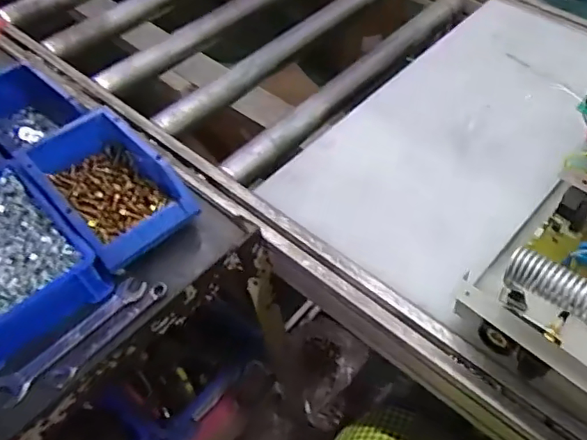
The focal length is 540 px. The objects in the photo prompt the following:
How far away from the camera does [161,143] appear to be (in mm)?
761

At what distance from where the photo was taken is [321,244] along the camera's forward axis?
2.101 ft

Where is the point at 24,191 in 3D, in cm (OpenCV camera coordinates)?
(-28.2, -3.5, 64.9)

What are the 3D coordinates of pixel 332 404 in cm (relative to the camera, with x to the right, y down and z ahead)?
(8.5, 36.7, 111.5)

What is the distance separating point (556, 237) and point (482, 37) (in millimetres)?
414

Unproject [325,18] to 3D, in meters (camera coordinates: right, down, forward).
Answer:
(0.058, -0.358, 0.938)

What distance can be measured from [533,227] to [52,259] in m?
0.505

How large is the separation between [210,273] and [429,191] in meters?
0.298

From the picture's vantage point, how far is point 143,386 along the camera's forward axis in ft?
2.917

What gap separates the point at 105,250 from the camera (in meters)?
0.603

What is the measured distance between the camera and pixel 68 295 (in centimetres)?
59.7

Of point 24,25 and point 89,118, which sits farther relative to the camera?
point 24,25

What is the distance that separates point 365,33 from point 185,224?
1.121m

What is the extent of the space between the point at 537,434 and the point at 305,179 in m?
0.401

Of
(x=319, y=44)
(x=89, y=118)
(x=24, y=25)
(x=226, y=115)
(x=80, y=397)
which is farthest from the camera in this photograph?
(x=319, y=44)

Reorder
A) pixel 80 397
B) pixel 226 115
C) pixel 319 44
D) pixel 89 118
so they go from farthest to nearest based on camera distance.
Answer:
1. pixel 319 44
2. pixel 226 115
3. pixel 89 118
4. pixel 80 397

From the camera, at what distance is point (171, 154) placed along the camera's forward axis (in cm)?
75.5

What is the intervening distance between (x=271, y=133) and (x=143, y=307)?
11.35 inches

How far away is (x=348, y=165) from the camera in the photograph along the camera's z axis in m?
0.725

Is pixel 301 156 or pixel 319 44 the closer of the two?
pixel 301 156

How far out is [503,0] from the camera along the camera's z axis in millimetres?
877

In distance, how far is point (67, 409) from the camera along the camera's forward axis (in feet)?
1.878
